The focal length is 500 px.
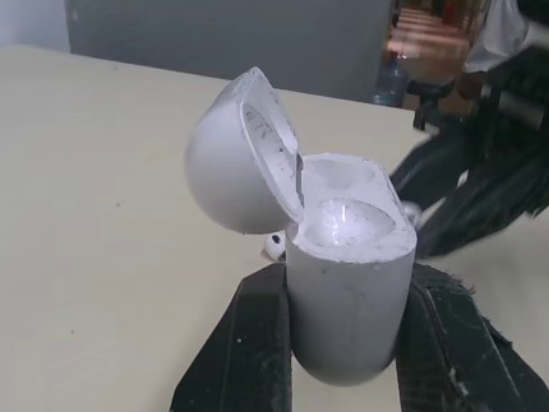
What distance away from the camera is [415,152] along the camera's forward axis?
196 mm

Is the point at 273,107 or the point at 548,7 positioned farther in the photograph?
the point at 548,7

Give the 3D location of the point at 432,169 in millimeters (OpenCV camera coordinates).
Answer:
(60, -14, 190)

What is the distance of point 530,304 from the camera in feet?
0.917

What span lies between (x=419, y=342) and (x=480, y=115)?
0.144 meters

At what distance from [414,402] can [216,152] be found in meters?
0.047

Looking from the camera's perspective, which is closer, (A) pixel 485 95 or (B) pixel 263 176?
(B) pixel 263 176

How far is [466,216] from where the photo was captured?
6.02 inches

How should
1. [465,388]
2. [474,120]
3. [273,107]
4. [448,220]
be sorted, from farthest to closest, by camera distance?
[474,120] → [448,220] → [273,107] → [465,388]

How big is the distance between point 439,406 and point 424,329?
0.011 metres

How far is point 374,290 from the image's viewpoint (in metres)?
0.072

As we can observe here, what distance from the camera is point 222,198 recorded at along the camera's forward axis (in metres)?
0.078

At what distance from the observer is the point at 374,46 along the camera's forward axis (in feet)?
2.757

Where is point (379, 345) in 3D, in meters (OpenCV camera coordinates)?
(0.016, 0.022, 0.077)

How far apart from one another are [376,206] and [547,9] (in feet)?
0.436

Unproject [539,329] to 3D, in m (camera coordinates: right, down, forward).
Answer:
(0.142, 0.066, 0.260)

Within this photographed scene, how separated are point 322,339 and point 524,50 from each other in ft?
0.527

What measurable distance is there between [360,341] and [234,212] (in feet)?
0.091

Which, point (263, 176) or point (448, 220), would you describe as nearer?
point (263, 176)

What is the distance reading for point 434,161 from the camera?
7.58 inches

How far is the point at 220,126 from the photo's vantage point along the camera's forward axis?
0.245ft

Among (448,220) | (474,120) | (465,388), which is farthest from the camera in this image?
(474,120)

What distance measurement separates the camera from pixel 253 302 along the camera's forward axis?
78 millimetres
